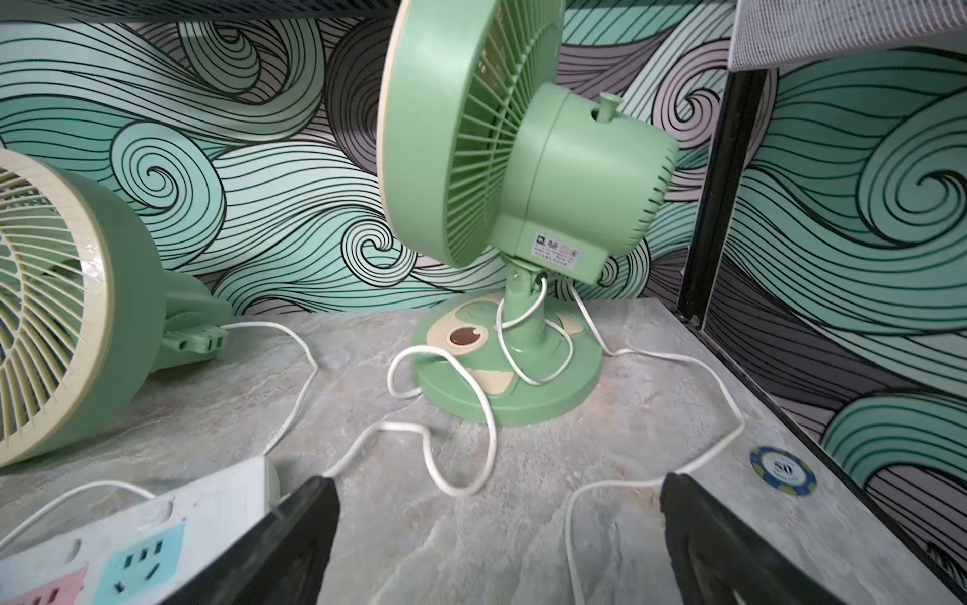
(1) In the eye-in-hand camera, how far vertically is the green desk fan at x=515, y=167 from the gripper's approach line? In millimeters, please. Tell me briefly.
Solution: The green desk fan at x=515, y=167 is 56mm up.
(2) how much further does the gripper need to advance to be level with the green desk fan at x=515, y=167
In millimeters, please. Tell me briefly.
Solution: 207mm.
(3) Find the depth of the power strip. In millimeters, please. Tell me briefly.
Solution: About 201mm from the camera.
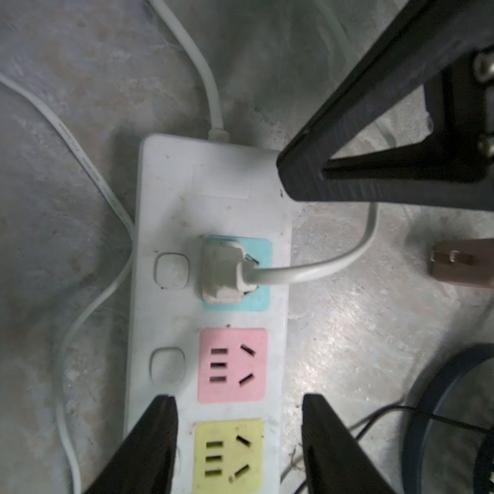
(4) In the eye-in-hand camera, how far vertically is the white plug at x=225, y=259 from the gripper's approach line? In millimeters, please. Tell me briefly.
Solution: The white plug at x=225, y=259 is 30mm up.
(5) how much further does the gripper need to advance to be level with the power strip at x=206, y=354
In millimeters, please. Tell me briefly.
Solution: 35mm.
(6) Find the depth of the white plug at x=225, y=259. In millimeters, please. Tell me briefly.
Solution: About 121mm from the camera.
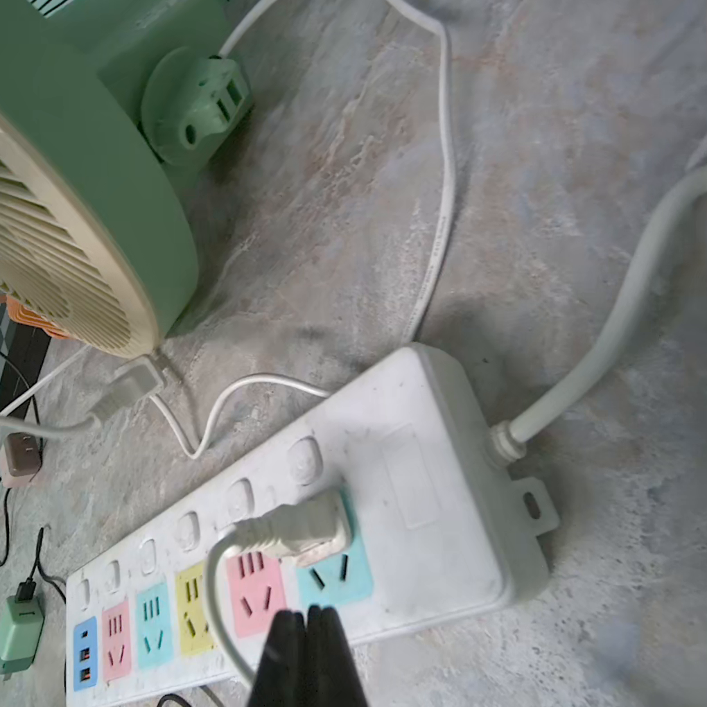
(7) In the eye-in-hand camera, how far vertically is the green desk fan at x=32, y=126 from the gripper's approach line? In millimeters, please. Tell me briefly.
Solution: The green desk fan at x=32, y=126 is 85mm up.
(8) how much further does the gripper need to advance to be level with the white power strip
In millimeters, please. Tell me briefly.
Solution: 34mm.
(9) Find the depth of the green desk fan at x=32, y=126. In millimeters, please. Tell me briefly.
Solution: About 176mm from the camera.
